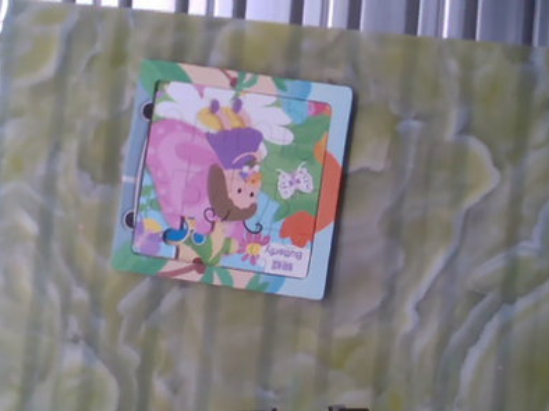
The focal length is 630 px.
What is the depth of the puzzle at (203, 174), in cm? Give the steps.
True size ~ 14.7 cm
Endpoints: (126, 164), (337, 193)
Size in the image = sqrt((337 - 126)**2 + (193 - 164)**2) = 213 px
Distance = focal length * true size / size in the image = 630 * 14.7 / 213 = 43.5 cm
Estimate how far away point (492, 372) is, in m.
0.427
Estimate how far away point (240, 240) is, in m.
0.430
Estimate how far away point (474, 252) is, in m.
0.430
